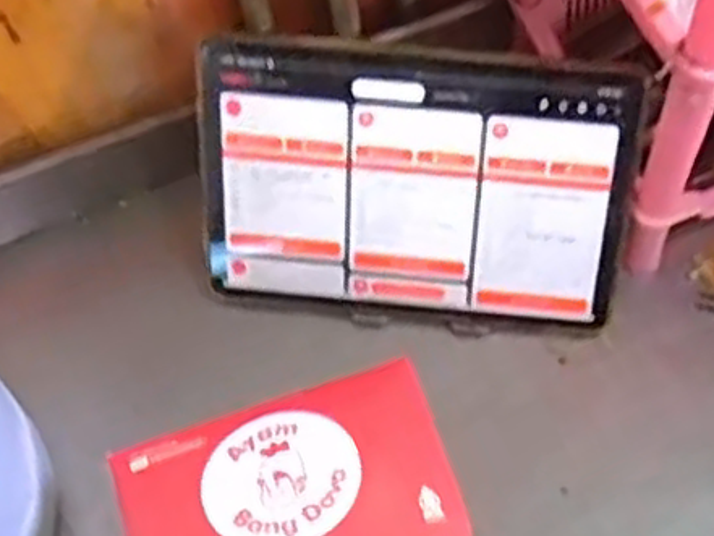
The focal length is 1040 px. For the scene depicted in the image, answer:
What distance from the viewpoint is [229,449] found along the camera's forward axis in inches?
22.19

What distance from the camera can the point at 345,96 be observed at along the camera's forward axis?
605 millimetres

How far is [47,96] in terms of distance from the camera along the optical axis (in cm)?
68.4

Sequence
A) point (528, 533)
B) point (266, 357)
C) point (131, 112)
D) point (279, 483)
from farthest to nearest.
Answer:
point (131, 112), point (266, 357), point (528, 533), point (279, 483)

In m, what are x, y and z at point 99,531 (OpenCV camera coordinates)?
(-0.154, 0.159, 0.624)

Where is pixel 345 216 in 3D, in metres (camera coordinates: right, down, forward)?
(-0.006, -0.031, 0.637)

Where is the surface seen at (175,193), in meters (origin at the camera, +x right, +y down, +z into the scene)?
(-0.123, -0.050, 0.725)

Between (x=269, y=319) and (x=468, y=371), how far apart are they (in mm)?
132

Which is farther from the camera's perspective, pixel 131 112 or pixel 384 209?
pixel 131 112

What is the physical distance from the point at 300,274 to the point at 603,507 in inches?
9.25

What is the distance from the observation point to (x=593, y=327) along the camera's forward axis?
2.120 feet

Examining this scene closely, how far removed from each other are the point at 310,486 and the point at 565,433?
0.17 metres

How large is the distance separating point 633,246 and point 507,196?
10.2 centimetres

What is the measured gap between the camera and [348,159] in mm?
621

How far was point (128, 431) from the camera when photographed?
2.115ft

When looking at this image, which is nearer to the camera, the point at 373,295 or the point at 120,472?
the point at 120,472

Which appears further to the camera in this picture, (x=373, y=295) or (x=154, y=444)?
(x=373, y=295)

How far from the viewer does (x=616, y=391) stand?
63.2 cm

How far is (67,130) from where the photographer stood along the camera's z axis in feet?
2.37

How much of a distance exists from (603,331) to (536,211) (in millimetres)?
92

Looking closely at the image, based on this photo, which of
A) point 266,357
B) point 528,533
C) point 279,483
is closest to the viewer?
point 279,483

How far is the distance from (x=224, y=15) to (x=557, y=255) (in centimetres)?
26.5

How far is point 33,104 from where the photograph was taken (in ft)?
2.24
